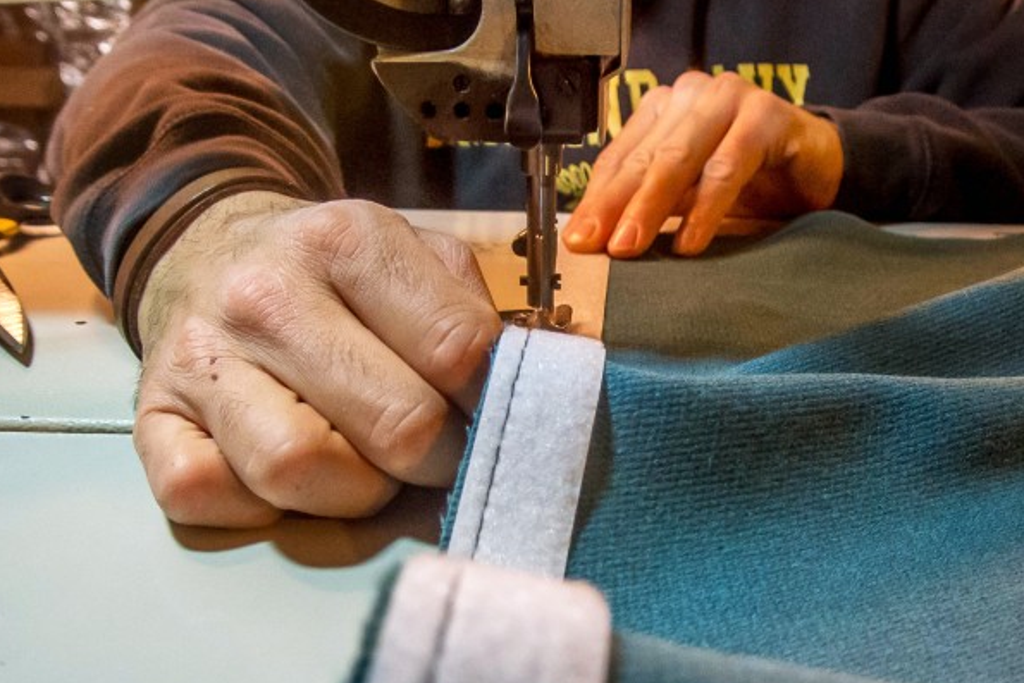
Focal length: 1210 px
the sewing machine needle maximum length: 82 millimeters
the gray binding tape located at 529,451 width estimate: 38 millimeters
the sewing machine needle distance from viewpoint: 538 millimeters
